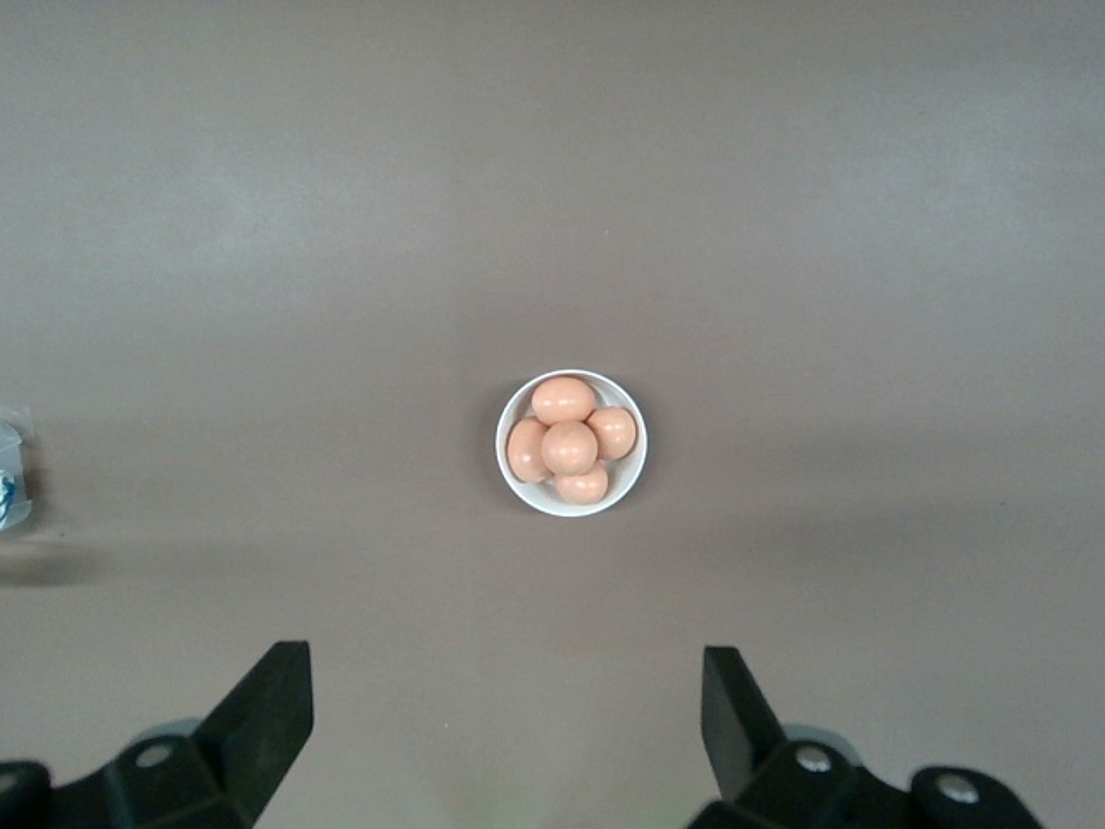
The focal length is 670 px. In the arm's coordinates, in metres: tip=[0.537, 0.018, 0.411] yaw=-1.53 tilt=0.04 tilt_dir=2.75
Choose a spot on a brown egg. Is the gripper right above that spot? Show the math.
Brown egg: pixel (570, 448)
Spot straight below the gripper: (546, 421)
Offset right in the picture: about 0.018 m
Offset up in the picture: about -0.017 m
Picture right, in the arm's axes = (cos(yaw), sin(yaw)) = (cos(-1.53), sin(-1.53)) = (0.041, -0.999)
Picture up, in the arm's axes = (-sin(yaw), cos(yaw)) = (0.999, 0.041)
Move = offset right * picture right + offset up * picture up = 0.018 * (0.041, -0.999) + (-0.017) * (0.999, 0.041) = (-0.016, -0.019) m
Target = tip + move = (0.537, 0.018) + (-0.016, -0.019) = (0.521, -0.001) m
Length of the move = sqrt((-0.016)^2 + (-0.019)^2) = 0.025 m
Lined up (within 0.02 m)? 0.025 >= 0.02, so no
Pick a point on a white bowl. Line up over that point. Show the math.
White bowl: pixel (543, 496)
Spot straight below the gripper: (546, 421)
Offset right in the picture: about -0.004 m
Offset up in the picture: about -0.064 m
Picture right, in the arm's axes = (cos(yaw), sin(yaw)) = (cos(-1.53), sin(-1.53)) = (0.041, -0.999)
Picture up, in the arm's axes = (-sin(yaw), cos(yaw)) = (0.999, 0.041)
Move = offset right * picture right + offset up * picture up = -0.004 * (0.041, -0.999) + (-0.064) * (0.999, 0.041) = (-0.064, 0.001) m
Target = tip + move = (0.537, 0.018) + (-0.064, 0.001) = (0.473, 0.019) m
Length of the move = sqrt((-0.064)^2 + 0.001^2) = 0.064 m
Already lined up (within 0.02 m)? 0.064 >= 0.02, so no
